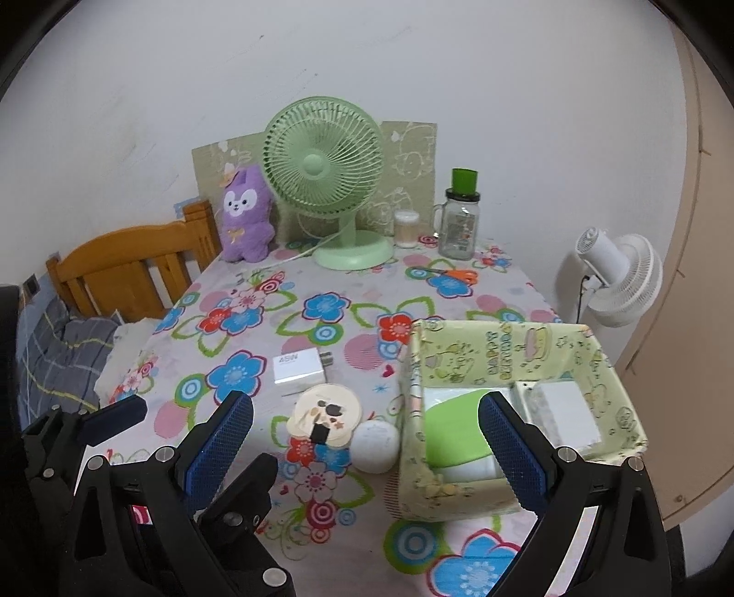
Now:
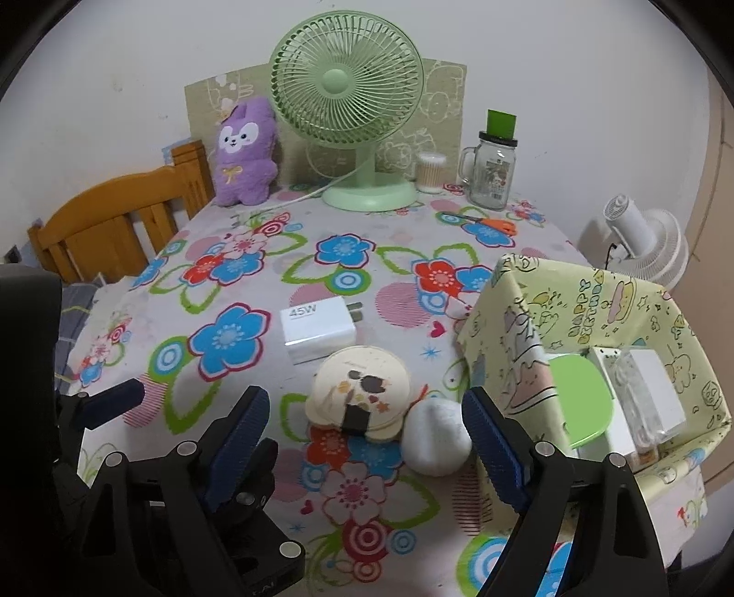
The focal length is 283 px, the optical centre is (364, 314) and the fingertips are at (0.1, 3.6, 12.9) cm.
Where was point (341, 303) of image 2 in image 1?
[315, 353]
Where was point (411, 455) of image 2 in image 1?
[356, 458]
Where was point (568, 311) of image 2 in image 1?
[481, 355]
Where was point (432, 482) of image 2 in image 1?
[370, 477]
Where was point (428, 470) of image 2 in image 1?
[368, 469]
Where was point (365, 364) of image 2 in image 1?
[330, 396]
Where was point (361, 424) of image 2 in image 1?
[323, 436]
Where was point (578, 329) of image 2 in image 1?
[496, 368]
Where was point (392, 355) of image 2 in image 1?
[349, 390]
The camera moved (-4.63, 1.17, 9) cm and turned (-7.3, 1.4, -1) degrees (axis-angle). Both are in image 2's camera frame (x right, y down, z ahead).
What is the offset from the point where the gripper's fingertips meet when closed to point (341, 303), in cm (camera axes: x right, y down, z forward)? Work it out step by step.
In image 1: (315, 353)
Lens distortion: small
With the camera's turn undone = (315, 353) rotated by (7.3, -1.4, 1) degrees = (308, 316)
Parallax in x = 308 - 341 = -33 px
Pixels from centre = 308 - 364 = -56 px
Depth = (focal length * move right - pixels from centre * move ahead) / parallax = (283 * (-4.63) - (-56) * 9) / (-33) = (-1310.29 - (-504)) / (-33) = -806.29 / (-33) = 24.4 cm
Right of the camera = (x - centre x) * depth / focal length = (341 - 364) * 24.4 / 283 = -2.0 cm
Down from the camera = (y - centre y) * depth / focal length = (303 - 314) * 24.4 / 283 = -0.9 cm
From the fingertips = (right, down, depth) - fingertips = (-2.0, -0.9, 24.4) - (0.1, 3.6, 12.9) = (-2.1, -4.5, 11.5) cm
Is that point where the fingertips would close? no
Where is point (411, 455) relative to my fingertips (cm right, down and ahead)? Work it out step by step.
In image 1: (356, 458)
Lens distortion: too large to triangulate
Depth by eye ≈ 16.0 cm
Right of the camera ≈ 2.9 cm
Down from the camera ≈ 8.8 cm
From the fingertips = (right, down, depth) - fingertips = (2.9, 8.8, 16.0) - (0.1, 3.6, 12.9) = (2.8, 5.2, 3.1) cm
Is that point where the fingertips would close? no
